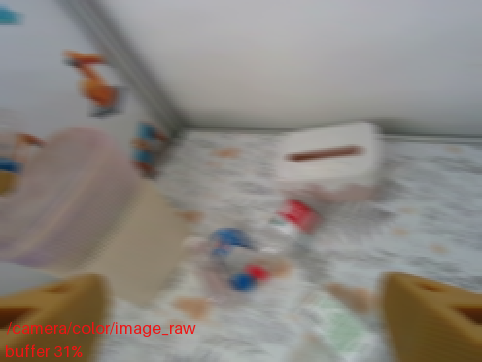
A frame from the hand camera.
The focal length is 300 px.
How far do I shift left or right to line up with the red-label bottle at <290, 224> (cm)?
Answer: Right 8.3 centimeters
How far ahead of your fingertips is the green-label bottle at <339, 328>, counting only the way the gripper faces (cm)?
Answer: About 20.5 centimeters
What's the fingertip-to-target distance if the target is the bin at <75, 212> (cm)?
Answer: About 40.5 centimeters
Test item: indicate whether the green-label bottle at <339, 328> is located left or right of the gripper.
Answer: Right
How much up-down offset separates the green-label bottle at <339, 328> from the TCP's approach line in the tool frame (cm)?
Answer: Down 29.1 centimeters
